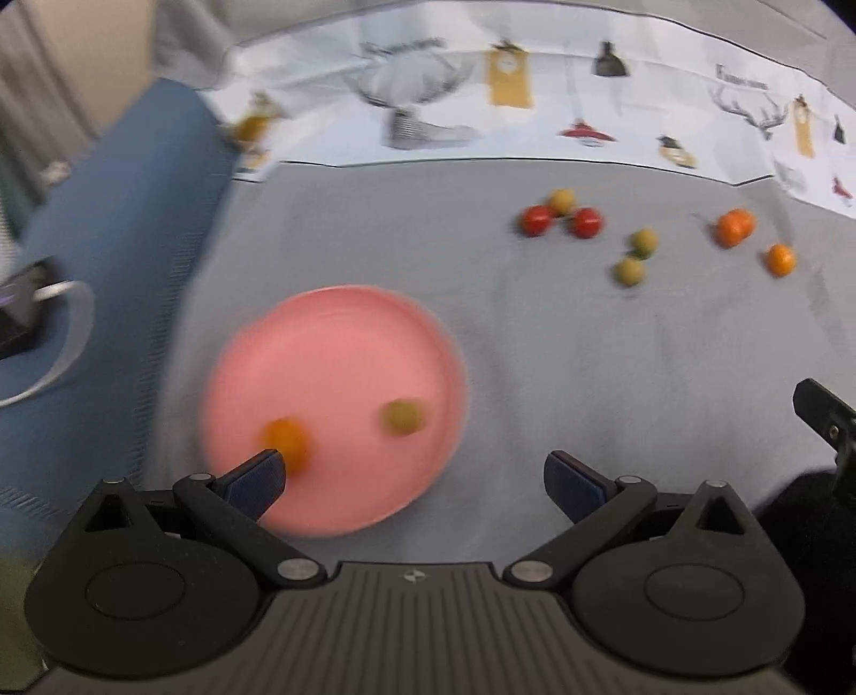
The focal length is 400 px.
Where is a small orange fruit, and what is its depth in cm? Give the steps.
Pixel: (283, 435)
Opposite edges: (269, 421), (306, 461)
Size in pixels = sqrt((306 - 269)**2 + (461 - 421)**2) = 54 px
True size ~ 3.8 cm
Distance = focal length * true size / size in pixels = 400 * 3.8 / 54 = 28.1 cm
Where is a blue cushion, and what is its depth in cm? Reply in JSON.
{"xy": [126, 225], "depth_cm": 27.9}
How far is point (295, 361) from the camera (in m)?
0.316
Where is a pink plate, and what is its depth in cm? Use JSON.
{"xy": [334, 353], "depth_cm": 31.7}
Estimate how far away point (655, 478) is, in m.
0.250
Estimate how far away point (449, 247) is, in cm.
37.5
